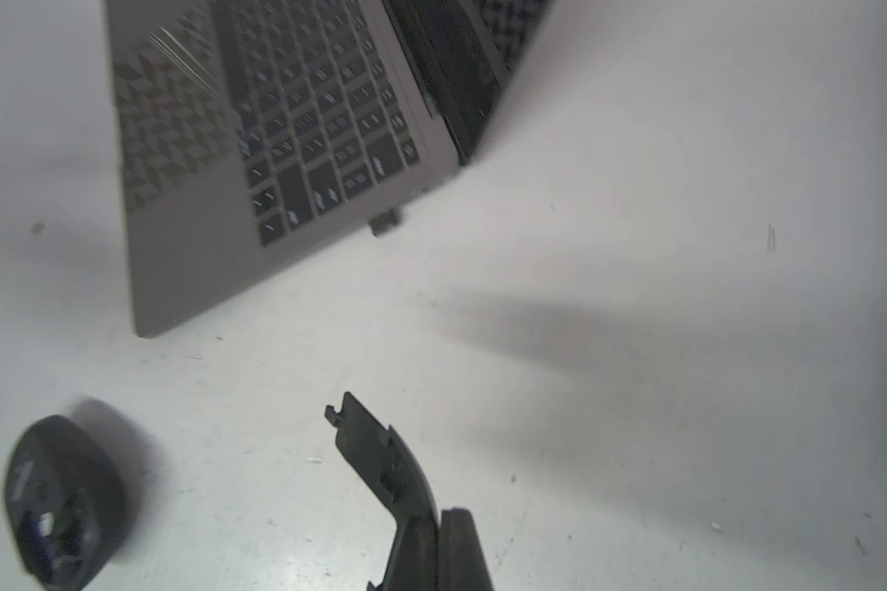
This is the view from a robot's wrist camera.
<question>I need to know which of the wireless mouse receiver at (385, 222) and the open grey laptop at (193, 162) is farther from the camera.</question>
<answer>the open grey laptop</answer>
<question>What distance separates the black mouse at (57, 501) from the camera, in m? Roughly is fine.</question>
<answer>roughly 0.20 m</answer>
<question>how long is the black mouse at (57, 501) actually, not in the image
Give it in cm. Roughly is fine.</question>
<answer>roughly 8 cm</answer>
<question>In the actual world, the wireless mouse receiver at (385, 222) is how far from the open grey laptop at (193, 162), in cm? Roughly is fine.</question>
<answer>roughly 13 cm</answer>
